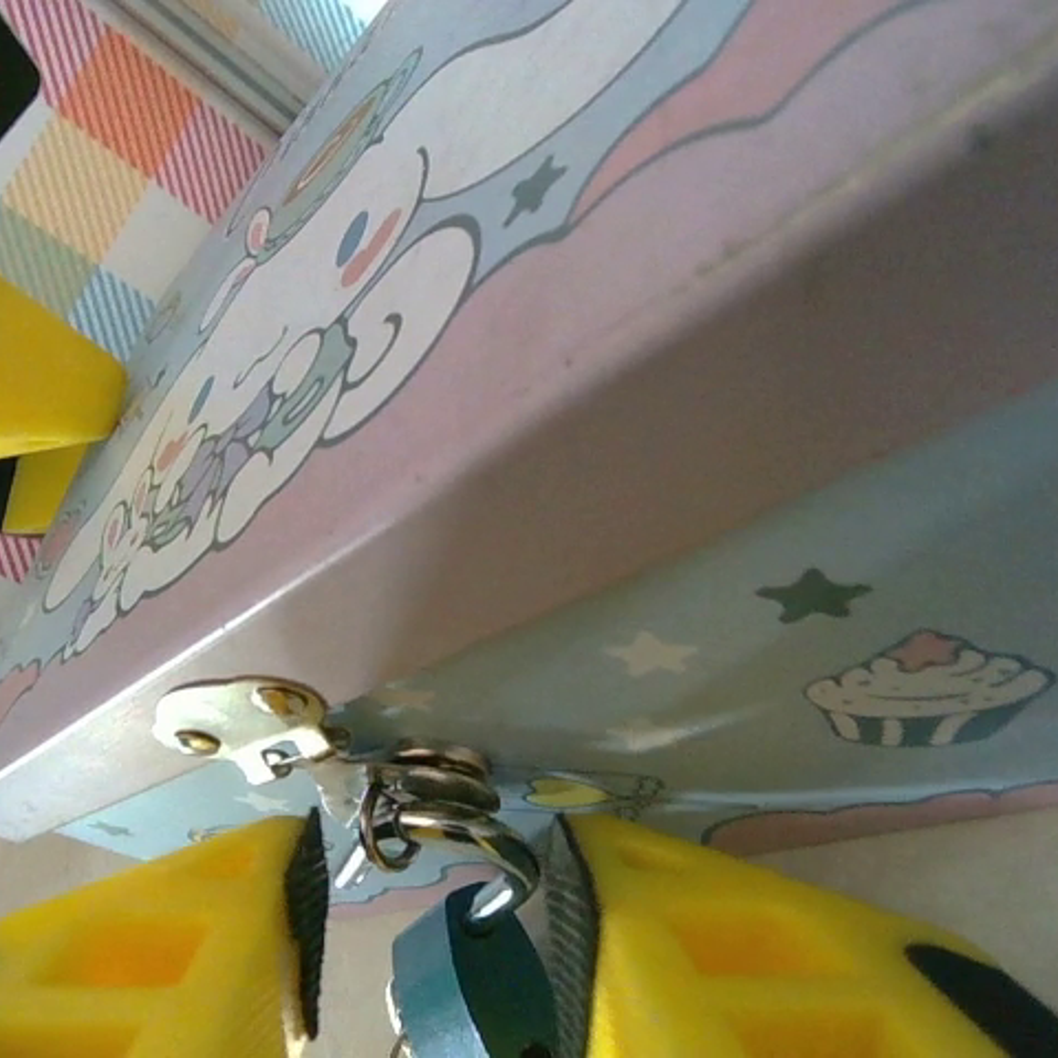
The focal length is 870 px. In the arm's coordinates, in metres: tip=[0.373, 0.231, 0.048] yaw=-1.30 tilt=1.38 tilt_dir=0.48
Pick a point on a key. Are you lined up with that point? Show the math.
Key: pixel (472, 988)
Where the gripper would land if it went straight down: (451, 866)
Error right in the picture ≈ -0.015 m, after correcting for the viewing angle (in raw pixels, the point is right of the landing spot)
Error up in the picture ≈ -0.004 m
Picture right, in the arm's axes = (cos(yaw), sin(yaw)) = (cos(-1.30), sin(-1.30)) = (0.267, -0.964)
Picture up, in the arm's axes = (-sin(yaw), cos(yaw)) = (0.964, 0.267)
Move = error right × picture right + error up × picture up = -0.015 × (0.267, -0.964) + (-0.004) × (0.964, 0.267) = (-0.008, 0.013) m
New position = tip + move = (0.373, 0.231) + (-0.008, 0.013) = (0.365, 0.244) m
Distance to move = √((-0.008)² + 0.013²) = 0.015 m
Lined up (within 0.02 m)? 0.015 < 0.02, so yes
